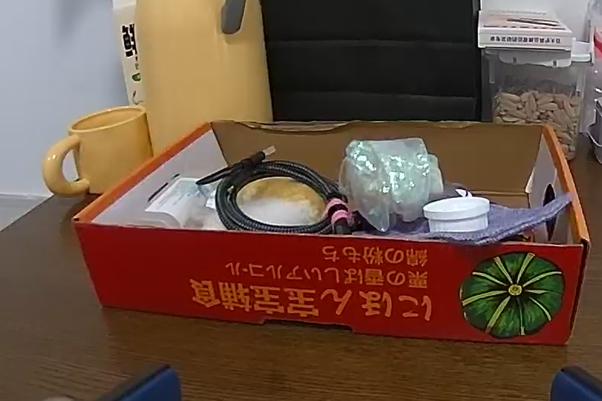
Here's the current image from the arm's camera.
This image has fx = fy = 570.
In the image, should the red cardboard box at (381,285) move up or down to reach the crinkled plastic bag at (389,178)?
up
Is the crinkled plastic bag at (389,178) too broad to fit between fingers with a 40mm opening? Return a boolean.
true
